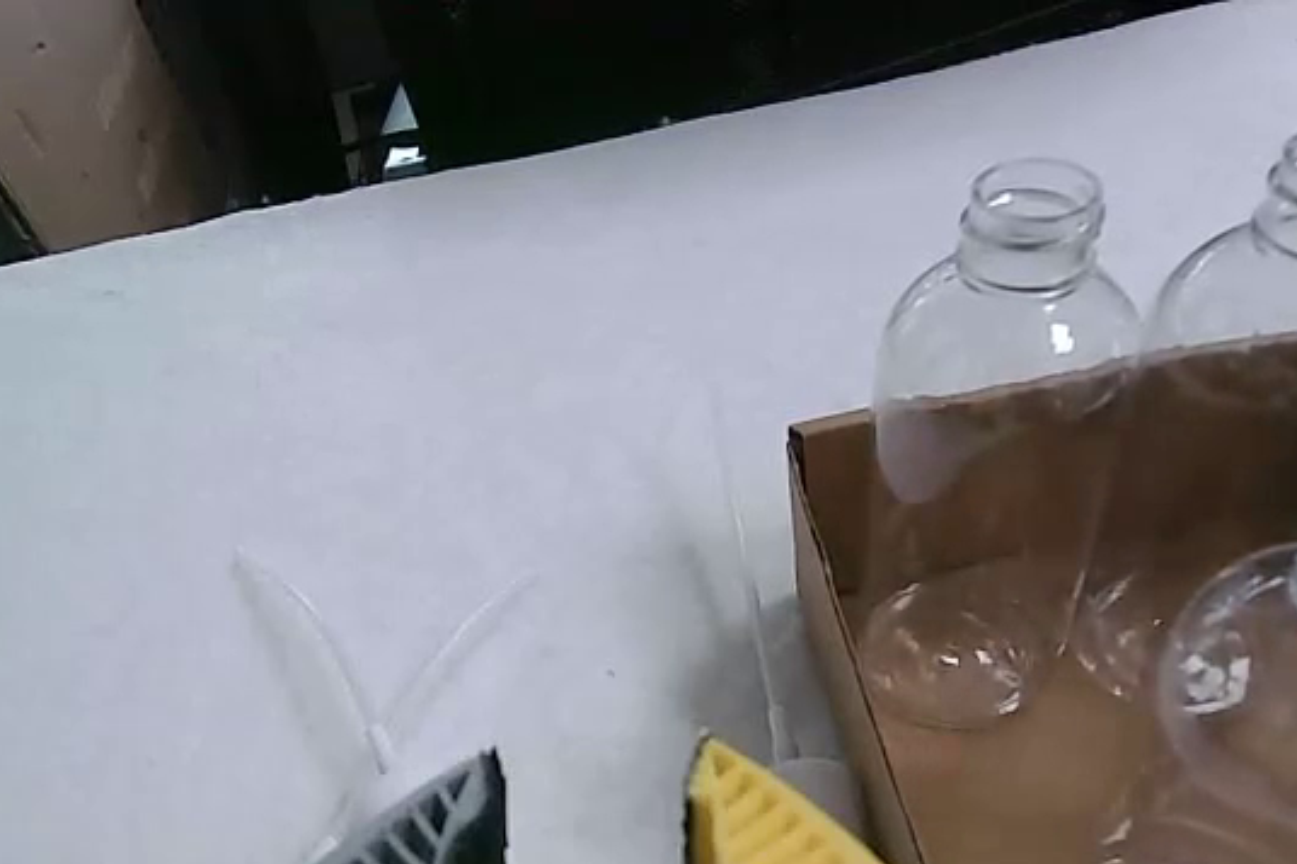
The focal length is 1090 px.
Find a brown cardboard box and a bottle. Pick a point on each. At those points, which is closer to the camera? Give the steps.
Brown cardboard box: pixel (990, 816), depth: about 21.7 cm
Bottle: pixel (990, 465), depth: about 18.7 cm
Comparison: 18.7 < 21.7
Closer: bottle
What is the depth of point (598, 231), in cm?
38.0
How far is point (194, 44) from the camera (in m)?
1.108
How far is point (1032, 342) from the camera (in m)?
0.169
